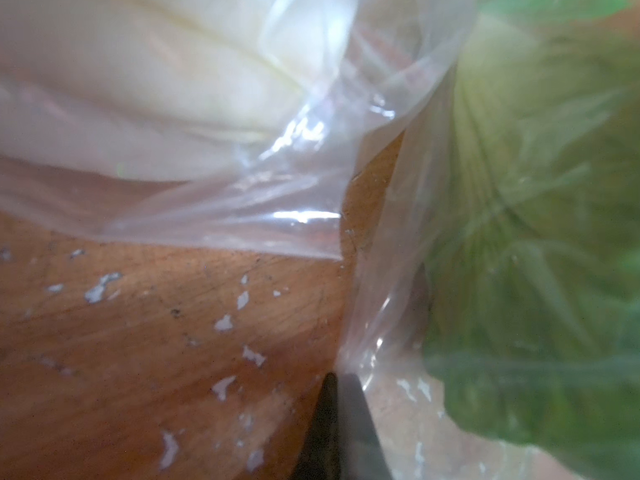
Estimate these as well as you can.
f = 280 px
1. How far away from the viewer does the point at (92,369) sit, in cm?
Depth: 7.7 centimeters.
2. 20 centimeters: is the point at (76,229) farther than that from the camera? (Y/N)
N.
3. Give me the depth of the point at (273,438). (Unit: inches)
The camera is 3.5 inches from the point at (273,438).
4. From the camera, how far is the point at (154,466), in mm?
Close to 79 millimeters.
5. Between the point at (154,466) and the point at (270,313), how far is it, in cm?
The distance is about 4.5 centimeters.
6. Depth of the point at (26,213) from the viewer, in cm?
Estimated at 7.6 centimeters.
